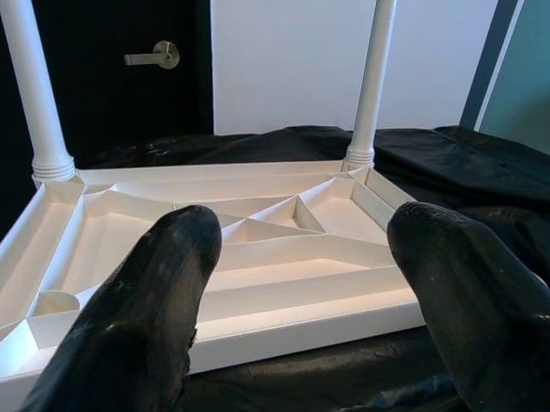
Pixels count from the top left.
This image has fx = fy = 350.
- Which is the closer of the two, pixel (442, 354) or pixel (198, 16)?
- Pixel (442, 354)
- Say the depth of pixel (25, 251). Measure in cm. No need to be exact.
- 32 cm
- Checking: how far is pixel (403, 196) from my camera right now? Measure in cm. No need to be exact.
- 48 cm
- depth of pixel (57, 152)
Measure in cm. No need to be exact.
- 40 cm
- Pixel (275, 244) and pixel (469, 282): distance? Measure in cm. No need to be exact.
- 29 cm
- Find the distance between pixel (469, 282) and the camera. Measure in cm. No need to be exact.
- 7 cm
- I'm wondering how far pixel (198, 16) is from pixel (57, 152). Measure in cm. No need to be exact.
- 47 cm
